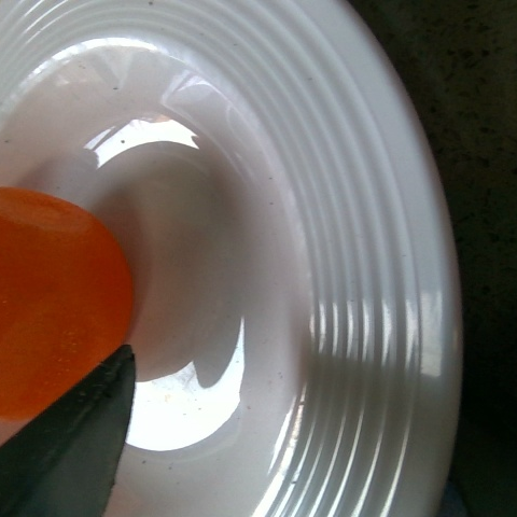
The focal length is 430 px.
Which side of the orange near (22, 279) is its near side to the gripper, right or left, as the camera sees it? Answer: right
Scanning the gripper left-to-right across the camera view, does it line up with the orange near (22, 279) before or after crossing where it is now? Answer: before
